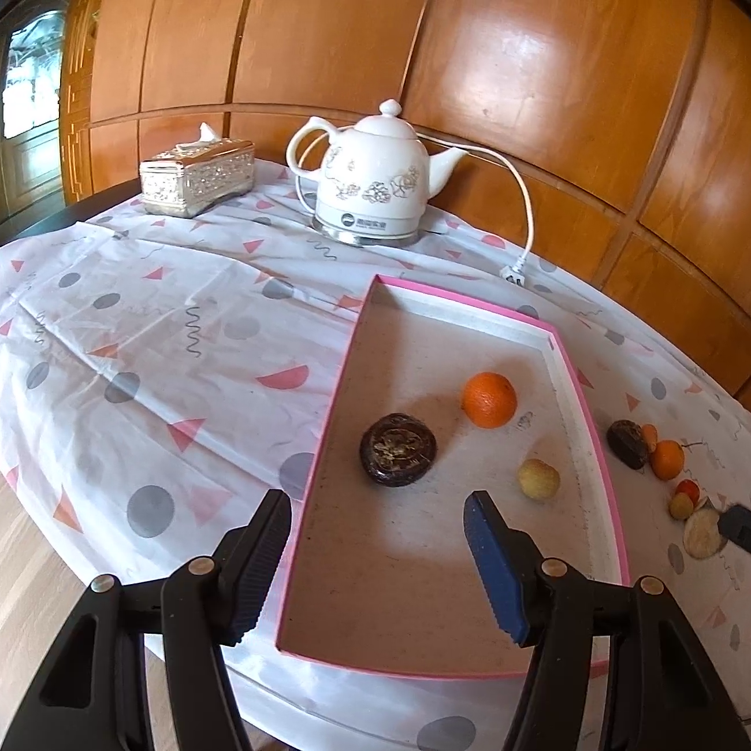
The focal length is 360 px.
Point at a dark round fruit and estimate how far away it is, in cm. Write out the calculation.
Location: (400, 447)
Opposite edges: (370, 477), (424, 423)
Apparent size = √((424 − 370)² + (477 − 423)²) = 76 px
Real size ≈ 4.4 cm
Distance = focal length × real size / apparent size = 360 × 4.4 / 76 = 20.8 cm
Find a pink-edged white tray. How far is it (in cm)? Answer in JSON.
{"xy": [383, 590], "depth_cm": 16.0}
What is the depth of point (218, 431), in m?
0.204
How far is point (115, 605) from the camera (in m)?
0.052
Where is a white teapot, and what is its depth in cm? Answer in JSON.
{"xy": [377, 178], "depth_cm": 35.9}
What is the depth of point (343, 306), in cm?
31.7
